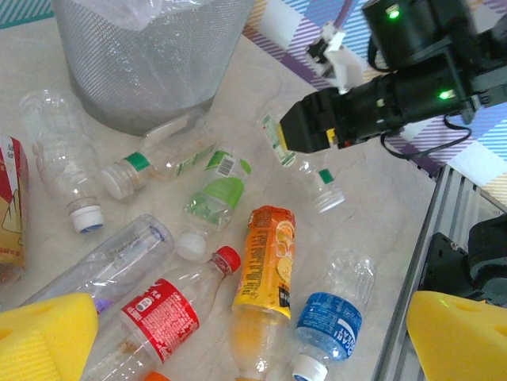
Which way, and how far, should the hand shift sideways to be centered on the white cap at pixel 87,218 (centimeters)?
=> Left: 17.2 centimeters
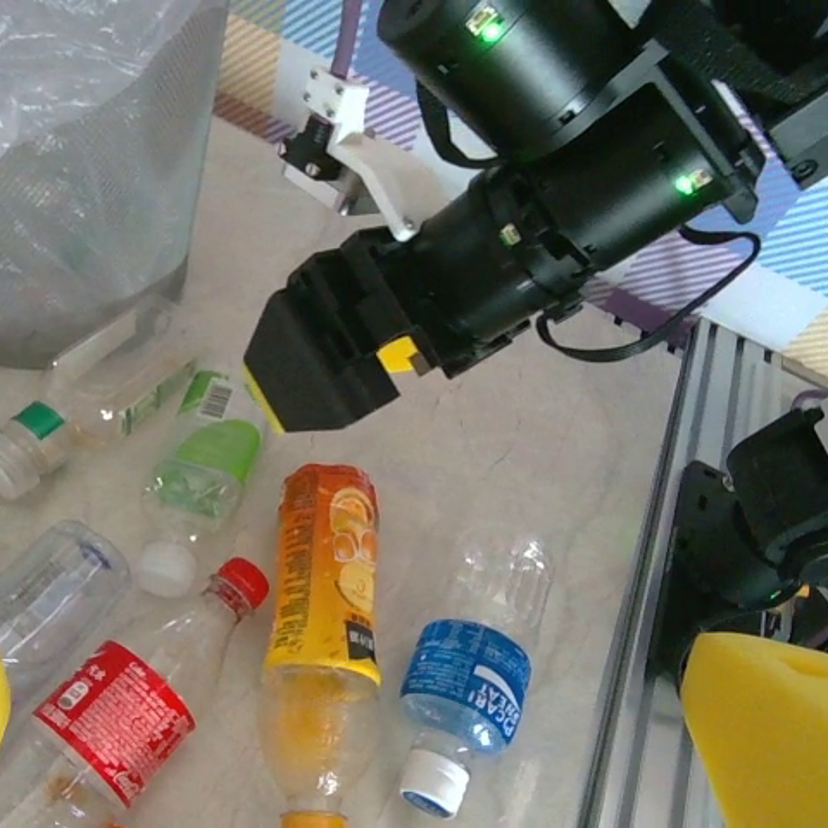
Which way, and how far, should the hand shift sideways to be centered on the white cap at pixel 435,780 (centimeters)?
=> Right: 4.7 centimeters
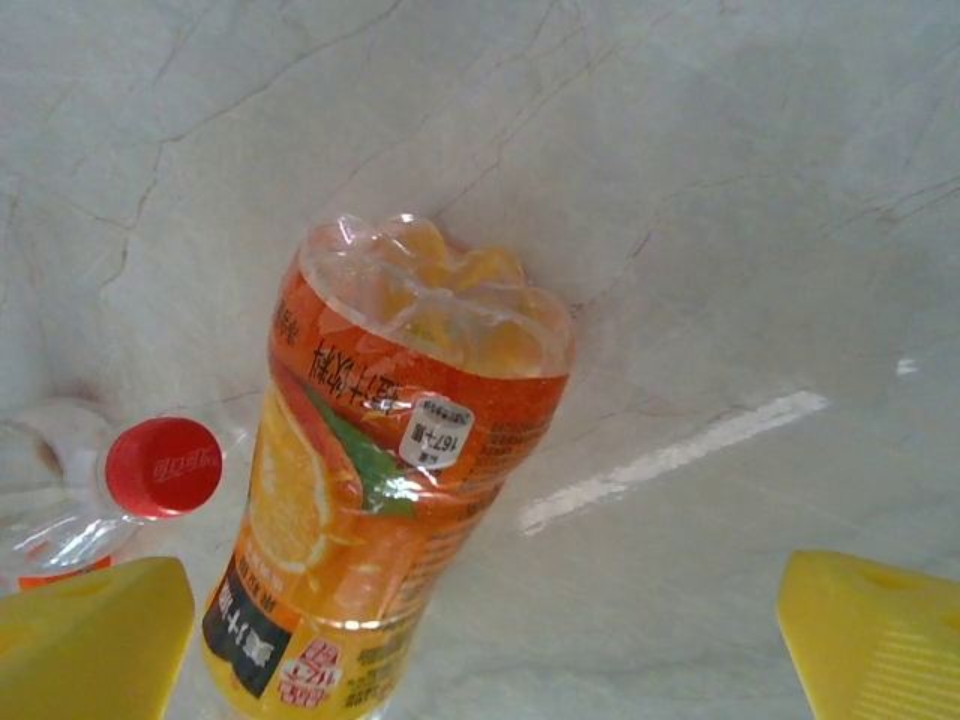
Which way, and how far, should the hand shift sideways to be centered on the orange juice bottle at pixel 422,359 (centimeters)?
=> Left: 1.0 centimeters
